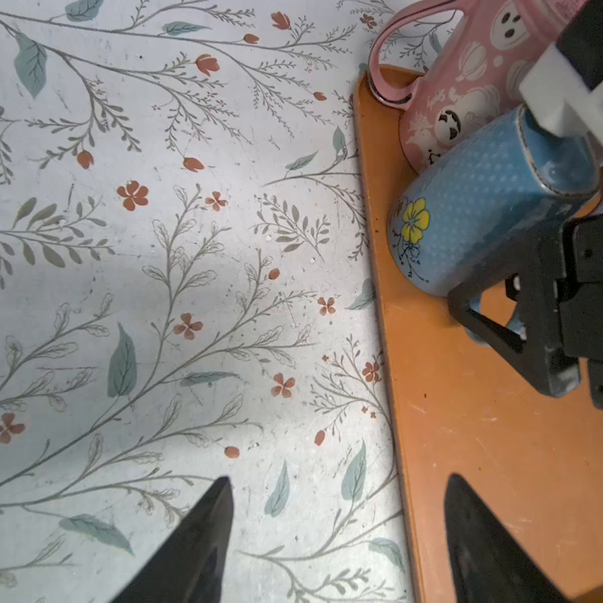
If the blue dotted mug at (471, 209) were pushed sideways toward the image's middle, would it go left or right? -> left
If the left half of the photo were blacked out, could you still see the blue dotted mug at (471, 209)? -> yes
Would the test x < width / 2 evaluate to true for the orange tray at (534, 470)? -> no
